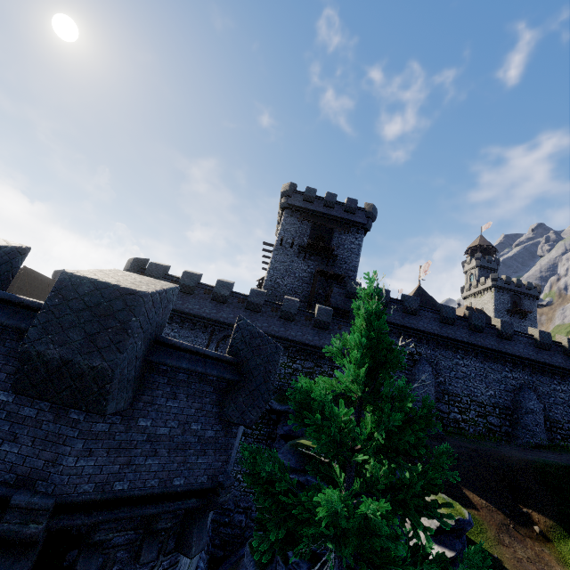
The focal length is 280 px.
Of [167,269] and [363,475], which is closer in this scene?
[363,475]

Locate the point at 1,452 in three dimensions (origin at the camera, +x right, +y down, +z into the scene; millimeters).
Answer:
(-4098, 2425, 4117)

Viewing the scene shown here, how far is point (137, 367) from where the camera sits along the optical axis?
15.2ft

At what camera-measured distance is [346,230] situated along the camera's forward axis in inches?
1324

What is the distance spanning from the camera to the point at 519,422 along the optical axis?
86.0 ft

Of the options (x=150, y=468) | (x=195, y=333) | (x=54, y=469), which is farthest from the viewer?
(x=195, y=333)

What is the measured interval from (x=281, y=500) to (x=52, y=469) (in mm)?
3721

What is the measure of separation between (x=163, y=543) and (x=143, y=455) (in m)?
2.24

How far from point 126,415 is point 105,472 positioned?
84cm

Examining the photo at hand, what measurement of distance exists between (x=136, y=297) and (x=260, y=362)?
3185 mm

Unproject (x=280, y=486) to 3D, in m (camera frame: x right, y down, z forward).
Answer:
(-0.07, 3.70, 5.23)

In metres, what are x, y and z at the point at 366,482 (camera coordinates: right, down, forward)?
(1.67, 4.04, 5.84)

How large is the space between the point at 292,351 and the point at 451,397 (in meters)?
16.2

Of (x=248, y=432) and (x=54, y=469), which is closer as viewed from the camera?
(x=54, y=469)

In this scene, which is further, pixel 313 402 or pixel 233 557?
pixel 233 557

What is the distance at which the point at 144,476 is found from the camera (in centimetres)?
493

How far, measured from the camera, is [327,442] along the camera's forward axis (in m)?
5.42

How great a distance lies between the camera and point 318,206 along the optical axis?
111 ft

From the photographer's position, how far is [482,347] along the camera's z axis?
28.3m

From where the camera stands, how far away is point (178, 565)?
6152 millimetres

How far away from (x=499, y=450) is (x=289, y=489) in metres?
21.3

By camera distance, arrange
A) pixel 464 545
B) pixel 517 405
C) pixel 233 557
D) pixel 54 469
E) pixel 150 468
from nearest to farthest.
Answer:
pixel 54 469
pixel 150 468
pixel 464 545
pixel 233 557
pixel 517 405

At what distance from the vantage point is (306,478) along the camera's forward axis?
12164 millimetres
